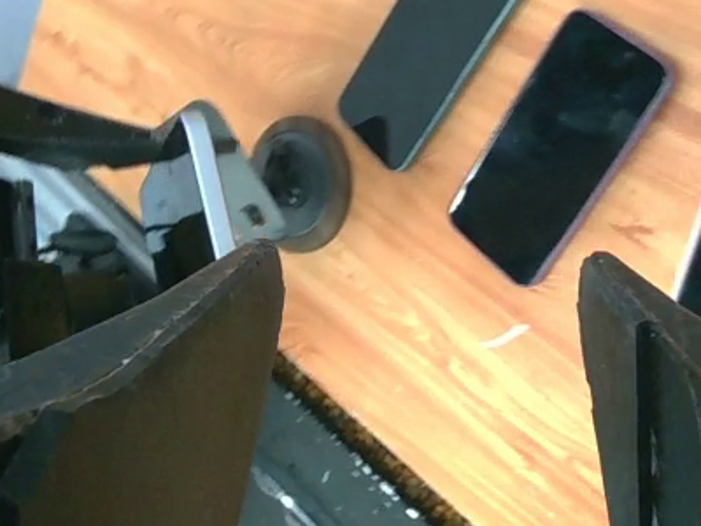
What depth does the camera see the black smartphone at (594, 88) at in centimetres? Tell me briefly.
The black smartphone at (594, 88) sits about 39.7 cm away.
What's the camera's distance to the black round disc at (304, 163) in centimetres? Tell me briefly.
Depth: 50.5 cm.
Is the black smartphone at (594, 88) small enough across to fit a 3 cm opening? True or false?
False.
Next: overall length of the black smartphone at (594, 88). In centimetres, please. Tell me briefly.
Somewhere around 14.5 cm.
